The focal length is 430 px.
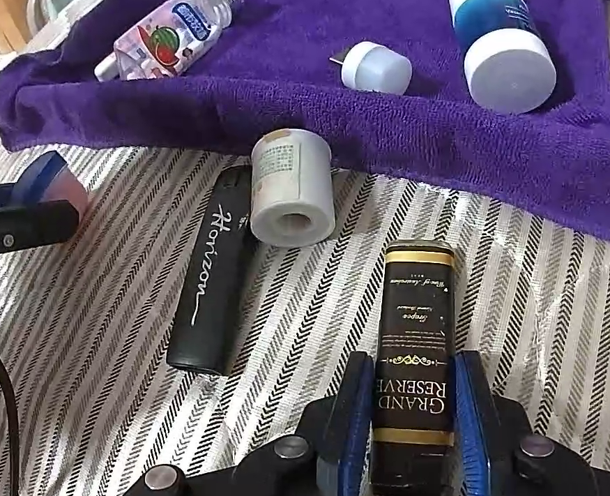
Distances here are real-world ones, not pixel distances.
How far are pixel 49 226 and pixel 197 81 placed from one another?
91 millimetres

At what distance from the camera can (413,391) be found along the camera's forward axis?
11.0 centimetres

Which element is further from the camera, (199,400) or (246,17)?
(246,17)

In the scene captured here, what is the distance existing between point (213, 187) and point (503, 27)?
131mm

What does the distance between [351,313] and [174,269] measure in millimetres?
73

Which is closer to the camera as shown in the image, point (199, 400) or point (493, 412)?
point (493, 412)

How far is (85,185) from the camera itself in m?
0.21

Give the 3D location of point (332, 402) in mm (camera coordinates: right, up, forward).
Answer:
(5, -36, 96)

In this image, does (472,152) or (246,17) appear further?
(246,17)

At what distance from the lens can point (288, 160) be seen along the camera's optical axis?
13.9cm

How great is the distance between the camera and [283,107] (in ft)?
0.48

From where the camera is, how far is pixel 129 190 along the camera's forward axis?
195 millimetres

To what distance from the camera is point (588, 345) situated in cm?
11.0

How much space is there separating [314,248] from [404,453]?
77mm

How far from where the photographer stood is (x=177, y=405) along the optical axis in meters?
0.14

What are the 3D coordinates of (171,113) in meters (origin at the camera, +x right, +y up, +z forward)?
(-0.060, 0.057, 0.174)

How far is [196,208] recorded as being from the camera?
177 mm
